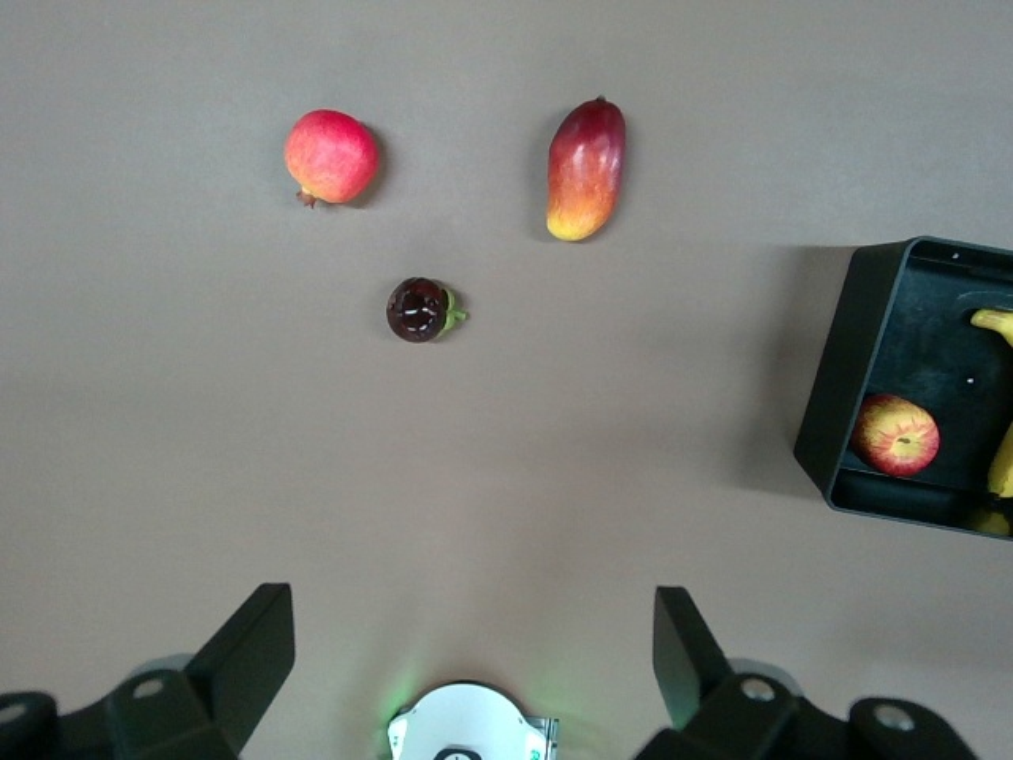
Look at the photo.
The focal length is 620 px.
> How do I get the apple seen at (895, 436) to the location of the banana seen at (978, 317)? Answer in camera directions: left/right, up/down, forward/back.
right: 100mm, up: 112mm, forward: 28mm
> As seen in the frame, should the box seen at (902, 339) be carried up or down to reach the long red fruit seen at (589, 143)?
up
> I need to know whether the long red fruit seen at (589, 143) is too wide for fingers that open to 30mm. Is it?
yep
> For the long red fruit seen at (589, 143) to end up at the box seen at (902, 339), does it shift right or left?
right
